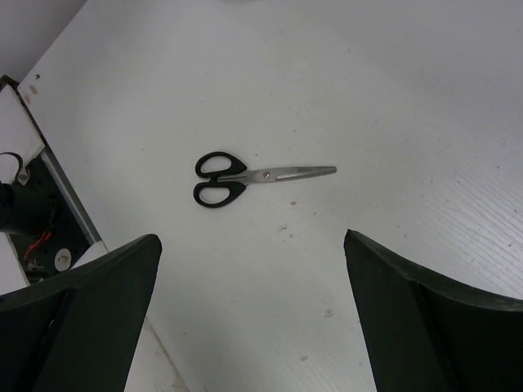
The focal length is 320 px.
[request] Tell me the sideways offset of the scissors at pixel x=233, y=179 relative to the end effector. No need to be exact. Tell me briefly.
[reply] Best guess: 1 inch left.
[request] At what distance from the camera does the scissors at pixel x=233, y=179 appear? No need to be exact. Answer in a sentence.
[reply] Its depth is about 14 inches.
